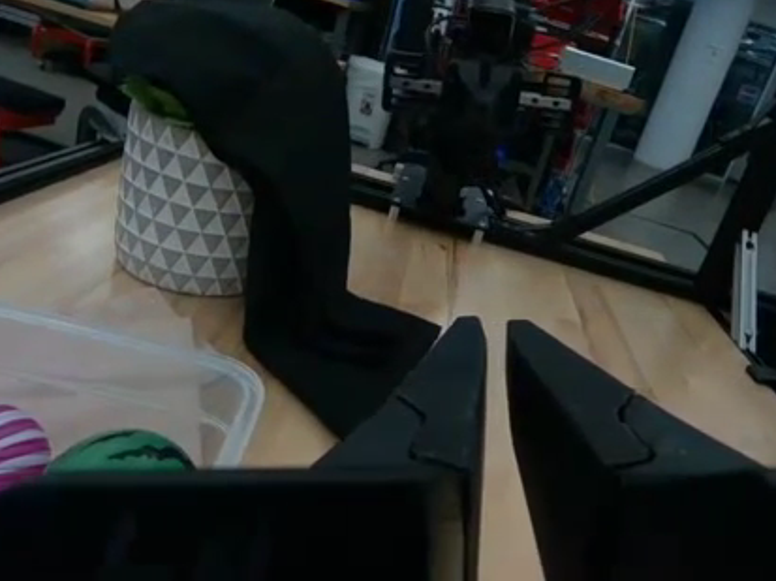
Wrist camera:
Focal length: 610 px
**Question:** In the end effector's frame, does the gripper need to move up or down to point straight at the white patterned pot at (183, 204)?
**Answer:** down

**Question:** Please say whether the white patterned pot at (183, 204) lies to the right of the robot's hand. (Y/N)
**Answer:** N

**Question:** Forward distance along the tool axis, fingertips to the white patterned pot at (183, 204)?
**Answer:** 32.1 cm

